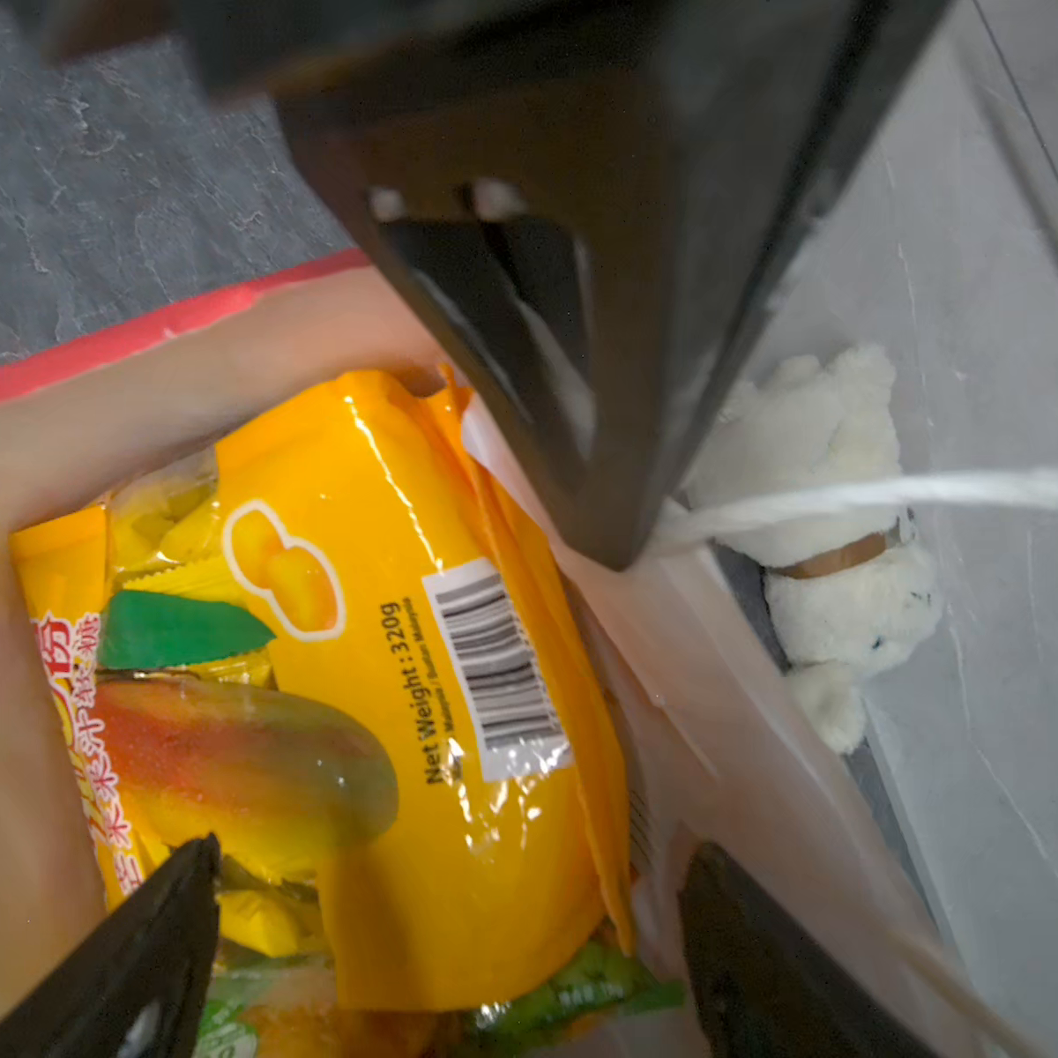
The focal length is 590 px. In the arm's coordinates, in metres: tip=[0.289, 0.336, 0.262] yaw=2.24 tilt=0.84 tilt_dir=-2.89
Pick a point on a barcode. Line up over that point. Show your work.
Barcode: pixel (495, 667)
Going straight down, the gripper lands at: (370, 824)
Error right in the picture ≈ 0.019 m
Error up in the picture ≈ 0.031 m
Picture right, in the arm's axes = (cos(yaw), sin(yaw)) = (cos(2.24), sin(2.24)) = (-0.620, 0.784)
Picture up, in the arm's axes = (-sin(yaw), cos(yaw)) = (-0.784, -0.620)
Move = error right × picture right + error up × picture up = 0.019 × (-0.620, 0.784) + 0.031 × (-0.784, -0.620) = (-0.036, -0.004) m
Goal = tip + move = (0.289, 0.336) + (-0.036, -0.004) = (0.253, 0.332) m
Length of the move = √((-0.036)² + (-0.004)²) = 0.036 m
Lined up to begin with (within 0.02 m)? 0.036 ≥ 0.02, so no
